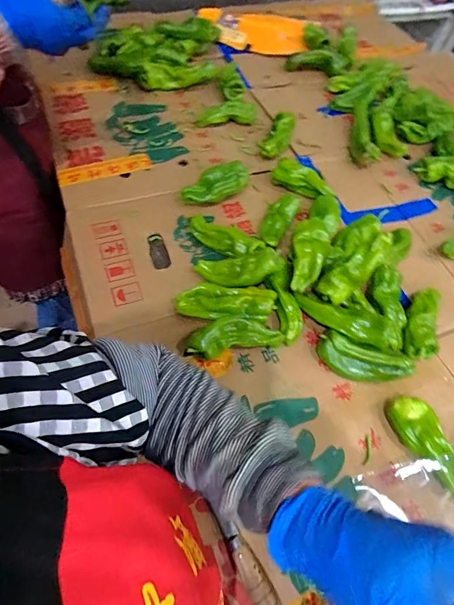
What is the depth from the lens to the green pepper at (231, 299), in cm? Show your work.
Opposite edges: (175, 299), (275, 307)
Physical size across the view: about 17.2 cm
Apparent size = sqrt((275 - 175)^2 + (307 - 299)^2) = 100 px
Focal length: about 360 px
Distance from the camera = focal length * physical size / apparent size = 360 * 17.2 / 100 = 61.9 cm
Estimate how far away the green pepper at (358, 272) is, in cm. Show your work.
Opposite edges: (322, 297), (391, 235)
Physical size across the view: about 15.3 cm
Apparent size = sqrt((391 - 322)^2 + (297 - 235)^2) = 93 px
Distance from the camera = focal length * physical size / apparent size = 360 * 15.3 / 93 = 59.2 cm
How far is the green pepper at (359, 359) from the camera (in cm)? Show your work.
Opposite edges: (317, 340), (412, 373)
Physical size across the view: about 16.2 cm
Apparent size = sqrt((412 - 317)^2 + (373 - 340)^2) = 101 px
Distance from the camera = focal length * physical size / apparent size = 360 * 16.2 / 101 = 57.7 cm
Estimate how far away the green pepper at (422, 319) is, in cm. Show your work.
Opposite edges: (423, 289), (422, 359)
Physical size across the view: about 12.2 cm
Apparent size = sqrt((423 - 422)^2 + (359 - 289)^2) = 70 px
Distance from the camera = focal length * physical size / apparent size = 360 * 12.2 / 70 = 62.7 cm
